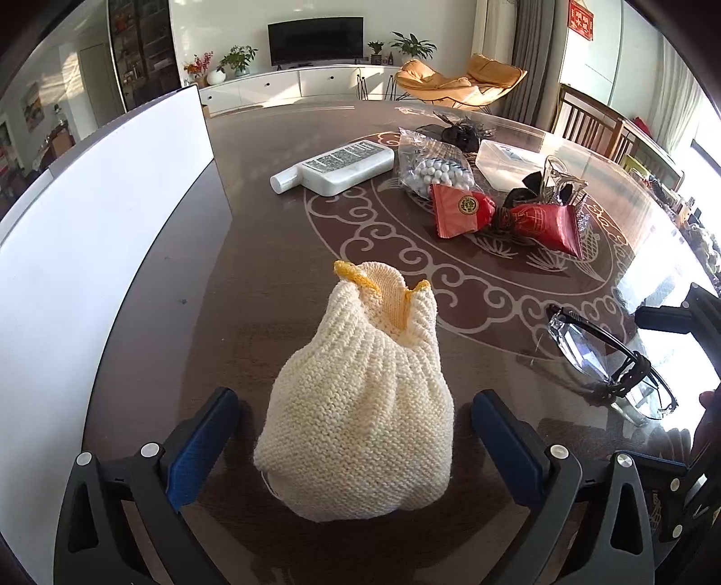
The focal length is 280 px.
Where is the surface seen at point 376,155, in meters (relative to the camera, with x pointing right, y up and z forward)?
(0.020, 0.137, 0.214)

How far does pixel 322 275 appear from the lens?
0.156 m

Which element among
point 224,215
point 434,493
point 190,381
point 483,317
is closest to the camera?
point 434,493

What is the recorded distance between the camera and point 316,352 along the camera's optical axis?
93mm

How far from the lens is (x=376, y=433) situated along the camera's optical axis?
0.242 feet

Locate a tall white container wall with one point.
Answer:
[90,252]

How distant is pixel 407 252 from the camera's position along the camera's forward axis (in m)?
0.167

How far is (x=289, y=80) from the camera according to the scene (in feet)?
6.125

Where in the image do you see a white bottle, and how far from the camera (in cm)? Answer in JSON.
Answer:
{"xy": [338, 167], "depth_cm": 20.3}

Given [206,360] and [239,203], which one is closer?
[206,360]

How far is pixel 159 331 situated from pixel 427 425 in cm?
14.9

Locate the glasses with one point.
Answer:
(609,360)

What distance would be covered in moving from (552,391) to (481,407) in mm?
55

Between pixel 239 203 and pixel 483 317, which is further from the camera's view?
pixel 239 203

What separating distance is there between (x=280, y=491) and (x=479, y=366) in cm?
10.4

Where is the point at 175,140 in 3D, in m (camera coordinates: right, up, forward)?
(-0.165, 0.160, 0.181)

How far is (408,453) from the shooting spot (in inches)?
2.82

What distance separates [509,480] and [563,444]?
0.061 meters

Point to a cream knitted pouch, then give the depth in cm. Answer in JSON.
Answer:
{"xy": [361, 405], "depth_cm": 8.0}

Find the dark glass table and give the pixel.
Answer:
(271,279)

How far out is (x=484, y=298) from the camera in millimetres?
148

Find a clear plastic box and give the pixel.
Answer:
(509,162)

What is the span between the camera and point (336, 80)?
1.901 meters
